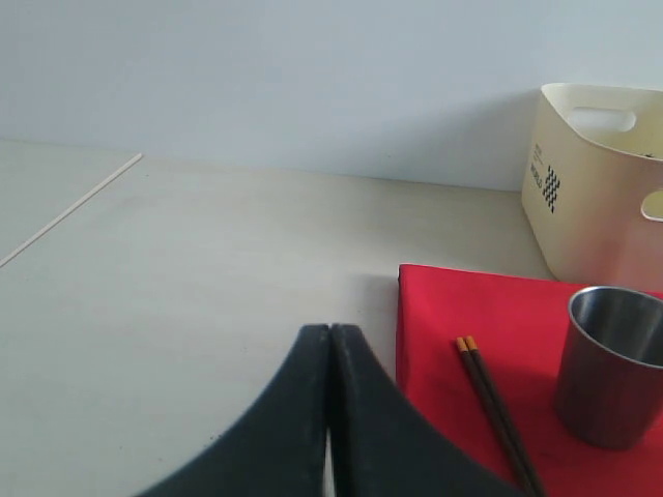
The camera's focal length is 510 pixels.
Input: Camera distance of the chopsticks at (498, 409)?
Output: 32.0 cm.
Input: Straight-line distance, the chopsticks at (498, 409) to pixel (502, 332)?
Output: 7.8 cm.
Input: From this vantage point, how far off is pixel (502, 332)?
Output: 38.5 cm.
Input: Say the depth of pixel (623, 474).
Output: 28.8 cm.
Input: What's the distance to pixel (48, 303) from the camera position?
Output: 41.5 cm.
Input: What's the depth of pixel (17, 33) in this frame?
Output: 61.8 cm.
